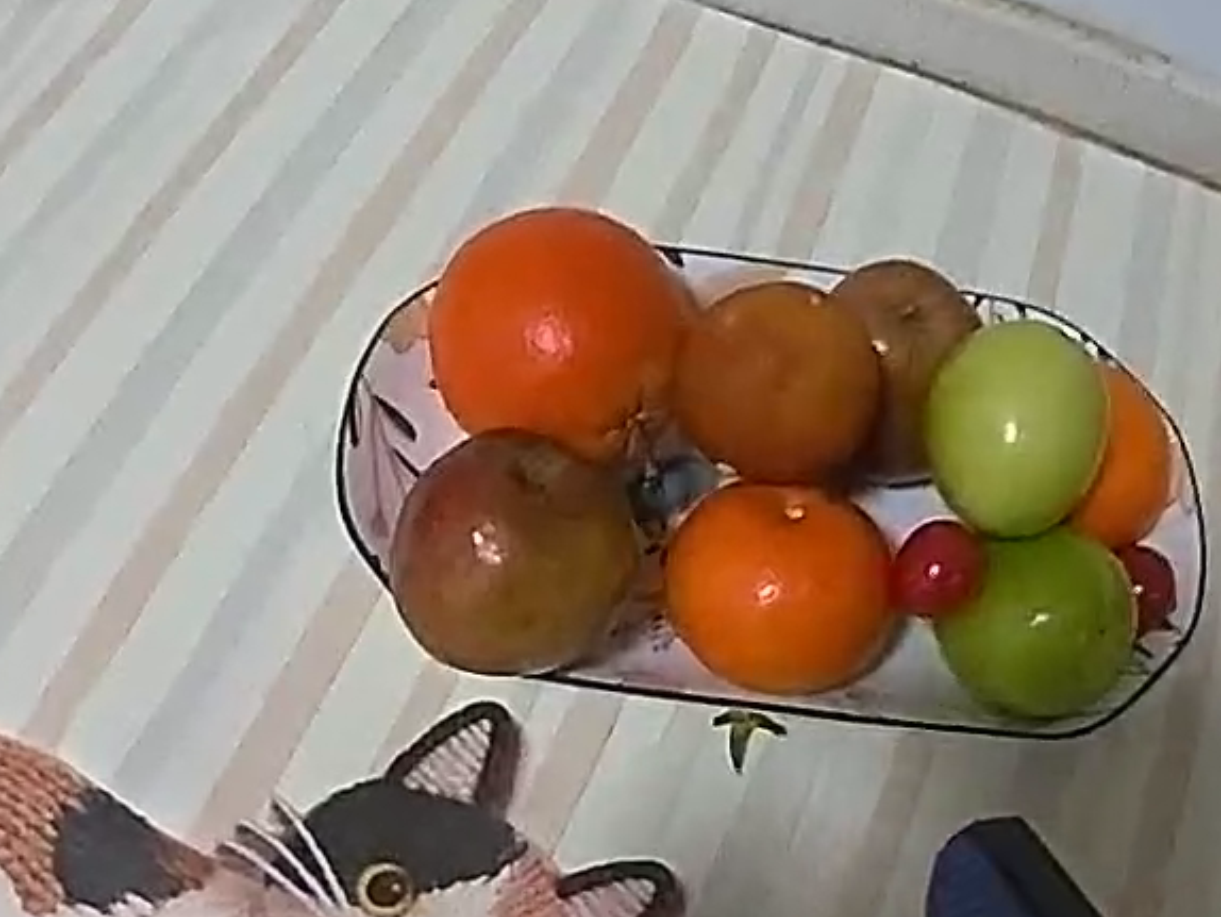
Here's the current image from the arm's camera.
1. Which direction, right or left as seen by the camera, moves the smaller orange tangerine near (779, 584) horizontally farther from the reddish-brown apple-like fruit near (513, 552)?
right
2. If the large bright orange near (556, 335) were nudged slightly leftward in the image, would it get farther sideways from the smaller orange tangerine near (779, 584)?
yes
